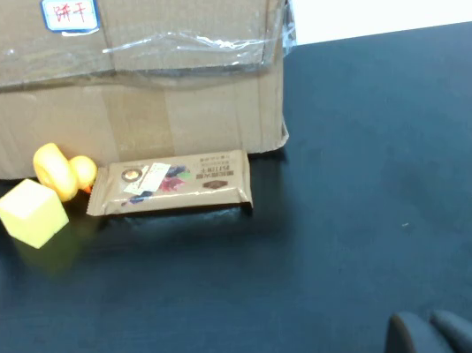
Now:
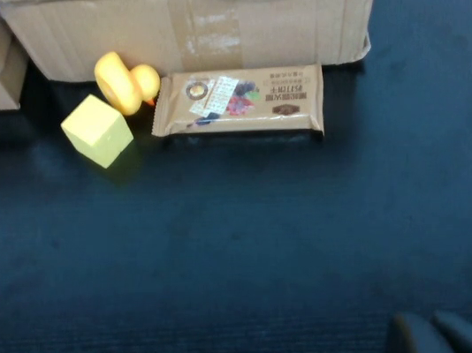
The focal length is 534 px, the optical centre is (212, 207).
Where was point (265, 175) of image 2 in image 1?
[198, 244]
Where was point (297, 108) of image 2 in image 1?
[225, 183]
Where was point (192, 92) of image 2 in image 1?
[127, 176]
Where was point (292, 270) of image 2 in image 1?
[226, 327]
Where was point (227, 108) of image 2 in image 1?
[160, 187]
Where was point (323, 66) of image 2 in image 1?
[249, 154]
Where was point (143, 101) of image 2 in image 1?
[80, 189]
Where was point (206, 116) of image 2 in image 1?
[140, 194]
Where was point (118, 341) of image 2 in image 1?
out of view
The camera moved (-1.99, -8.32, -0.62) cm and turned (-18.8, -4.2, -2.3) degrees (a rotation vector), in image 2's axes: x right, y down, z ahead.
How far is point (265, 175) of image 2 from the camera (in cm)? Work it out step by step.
Same point in image 1: (198, 244)
Lens distortion: small
Corrected for the turn = (198, 244) rotated by (18.8, 4.2, 2.3) degrees = (240, 66)
Disparity in y = 66 - 175 = -109 px
Pixels from centre = 66 - 207 = -141 px
Depth = (focal length × move down - pixels from centre × move ahead) / disparity = (534 × (-8.32) - (-141) × (-0.62)) / (-109) = (-4442.88 - 87.42) / (-109) = -4530.3 / (-109) = 41.6 cm
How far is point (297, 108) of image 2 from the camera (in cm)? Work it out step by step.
Same point in image 1: (225, 183)
Lens distortion: small
Corrected for the turn = (225, 183) rotated by (18.8, 4.2, 2.3) degrees = (272, -1)
Disparity in y = -1 - 108 = -109 px
Pixels from centre = -1 - 207 = -208 px
Depth = (focal length × move down - pixels from centre × move ahead) / disparity = (534 × (-8.32) - (-208) × (-0.62)) / (-109) = (-4442.88 - 128.96) / (-109) = -4571.84 / (-109) = 41.9 cm
